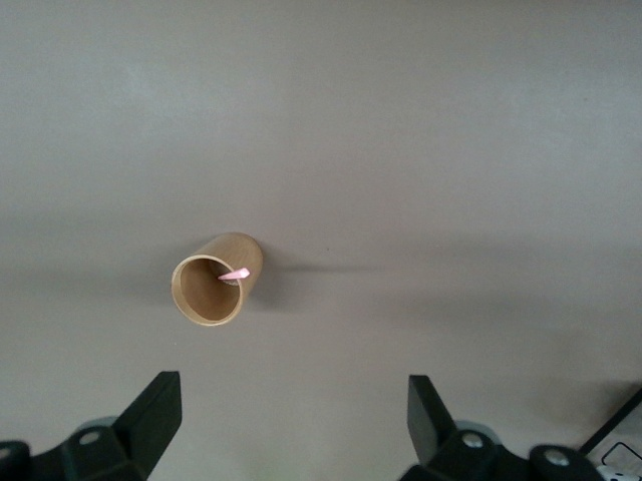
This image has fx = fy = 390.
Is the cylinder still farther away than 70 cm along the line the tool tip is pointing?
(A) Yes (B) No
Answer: (B) No
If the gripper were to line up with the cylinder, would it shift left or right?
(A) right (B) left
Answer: (B) left
